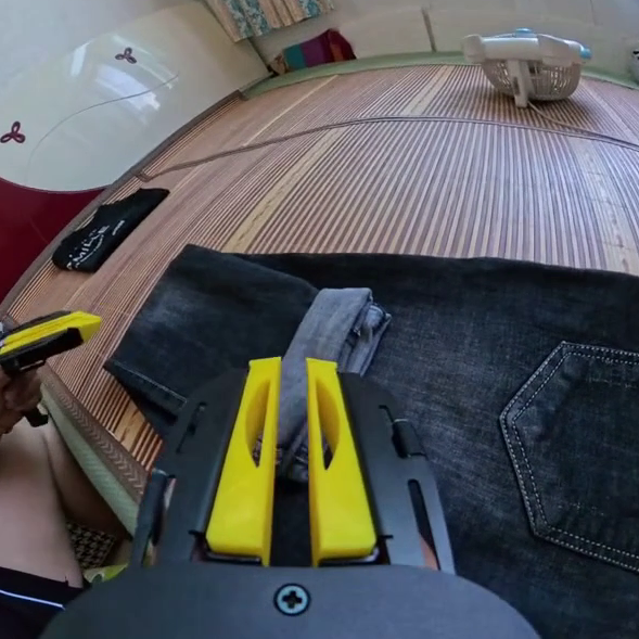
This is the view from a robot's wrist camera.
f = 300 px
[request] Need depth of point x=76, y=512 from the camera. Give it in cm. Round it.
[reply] It's roughly 53 cm from the lens.
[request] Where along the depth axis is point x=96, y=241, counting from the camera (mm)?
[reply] Around 1002 mm.
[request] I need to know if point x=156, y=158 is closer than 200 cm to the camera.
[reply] Yes.
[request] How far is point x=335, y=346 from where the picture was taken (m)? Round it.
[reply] About 0.30 m from the camera.
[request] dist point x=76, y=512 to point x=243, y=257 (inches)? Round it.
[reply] Best guess: 31 in.
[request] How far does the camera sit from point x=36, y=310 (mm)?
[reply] It's 891 mm away.
